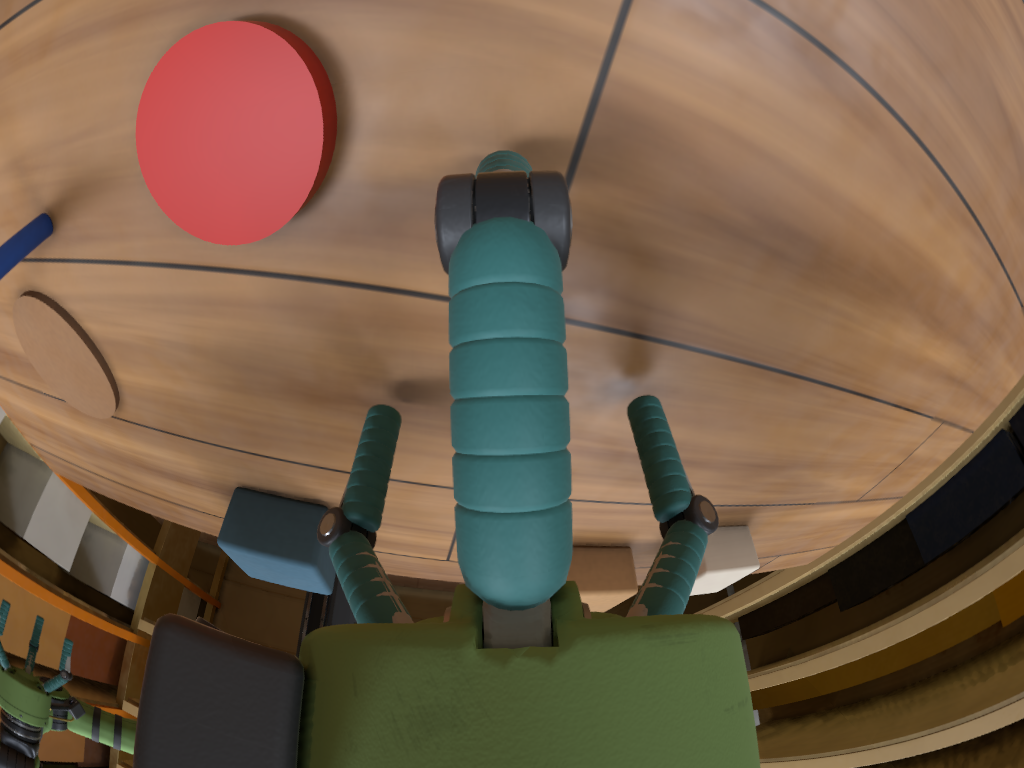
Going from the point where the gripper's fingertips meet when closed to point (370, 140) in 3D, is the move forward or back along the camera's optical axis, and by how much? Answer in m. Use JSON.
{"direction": "back", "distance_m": 0.041}

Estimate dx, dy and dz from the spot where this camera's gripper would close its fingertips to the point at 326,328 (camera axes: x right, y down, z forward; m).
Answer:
(-0.067, -0.009, 0.004)

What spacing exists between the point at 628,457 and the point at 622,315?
0.09 meters

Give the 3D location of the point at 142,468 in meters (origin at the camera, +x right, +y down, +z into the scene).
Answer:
(-0.287, 0.066, 0.217)

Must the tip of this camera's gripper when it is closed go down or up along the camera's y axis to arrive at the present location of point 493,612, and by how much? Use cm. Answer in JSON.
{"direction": "down", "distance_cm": 3.8}

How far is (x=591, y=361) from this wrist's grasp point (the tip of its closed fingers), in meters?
0.04

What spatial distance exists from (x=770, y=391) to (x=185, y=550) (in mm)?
2985

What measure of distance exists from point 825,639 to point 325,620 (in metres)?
2.90

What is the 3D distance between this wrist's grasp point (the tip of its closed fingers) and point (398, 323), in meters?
0.04

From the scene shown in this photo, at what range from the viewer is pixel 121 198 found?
87 millimetres

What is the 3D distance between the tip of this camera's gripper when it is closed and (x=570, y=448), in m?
0.08

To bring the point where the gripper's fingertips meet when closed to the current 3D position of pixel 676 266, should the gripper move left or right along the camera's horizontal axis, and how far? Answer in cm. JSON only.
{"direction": "right", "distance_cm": 5.4}

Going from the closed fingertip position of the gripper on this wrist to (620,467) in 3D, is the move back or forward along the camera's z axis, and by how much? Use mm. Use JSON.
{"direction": "forward", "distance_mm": 72}

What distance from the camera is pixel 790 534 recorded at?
31.7 cm

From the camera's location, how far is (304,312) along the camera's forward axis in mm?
131

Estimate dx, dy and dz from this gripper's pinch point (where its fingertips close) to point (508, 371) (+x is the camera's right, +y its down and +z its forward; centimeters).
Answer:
(0.0, 1.0, -9.2)

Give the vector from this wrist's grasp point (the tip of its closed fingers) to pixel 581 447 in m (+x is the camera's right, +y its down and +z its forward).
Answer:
(0.033, 0.041, 0.058)

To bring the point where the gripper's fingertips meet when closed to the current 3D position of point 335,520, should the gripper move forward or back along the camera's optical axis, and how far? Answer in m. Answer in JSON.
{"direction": "back", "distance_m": 0.018}

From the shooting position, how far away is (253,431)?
0.591 feet

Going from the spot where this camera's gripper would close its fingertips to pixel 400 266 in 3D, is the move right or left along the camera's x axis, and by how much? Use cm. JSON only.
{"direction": "left", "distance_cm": 3.5}
